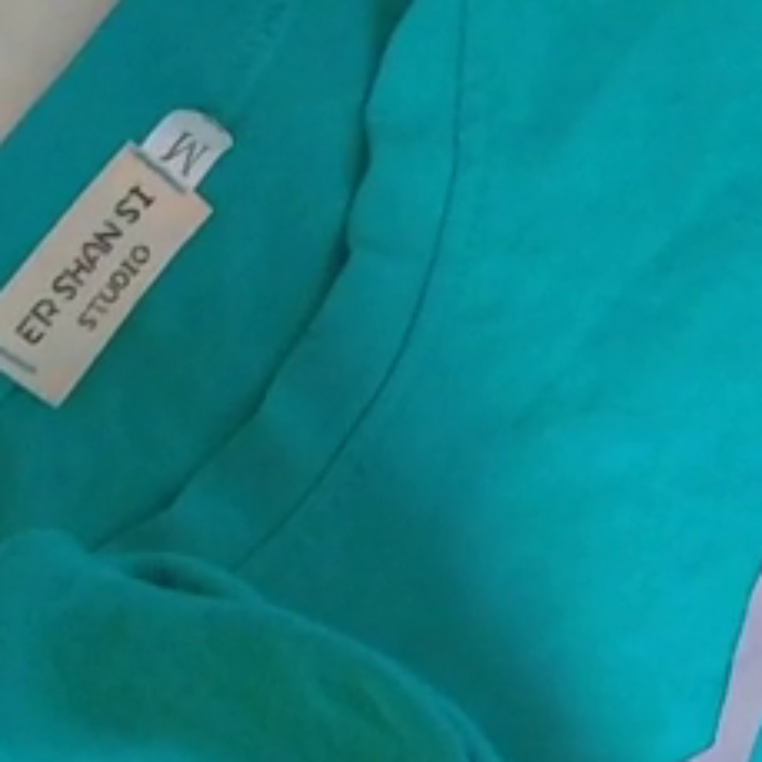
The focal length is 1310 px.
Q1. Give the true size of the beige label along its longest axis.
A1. ~37 mm

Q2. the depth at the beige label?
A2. ~193 mm

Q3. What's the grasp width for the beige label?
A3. ~16 mm

